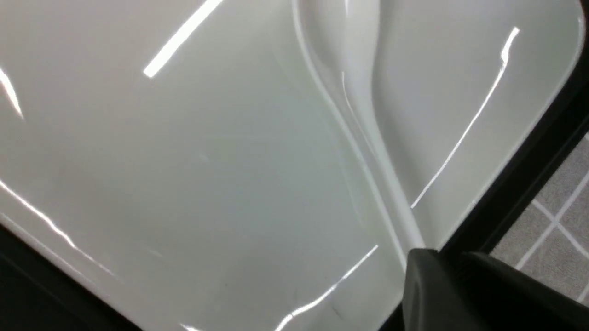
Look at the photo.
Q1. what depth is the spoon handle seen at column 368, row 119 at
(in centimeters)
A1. about 19.3 centimeters

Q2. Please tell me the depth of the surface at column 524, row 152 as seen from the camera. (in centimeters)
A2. about 20.6 centimeters

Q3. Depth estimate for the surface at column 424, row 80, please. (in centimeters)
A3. about 19.7 centimeters

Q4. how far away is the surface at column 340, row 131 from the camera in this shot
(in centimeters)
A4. about 18.8 centimeters

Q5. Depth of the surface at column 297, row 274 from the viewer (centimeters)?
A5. about 18.7 centimeters

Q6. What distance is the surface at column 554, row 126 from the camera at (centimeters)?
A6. about 20.8 centimeters

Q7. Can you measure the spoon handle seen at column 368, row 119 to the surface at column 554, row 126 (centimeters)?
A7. about 9.6 centimeters

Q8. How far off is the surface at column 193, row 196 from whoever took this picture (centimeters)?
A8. about 17.7 centimeters

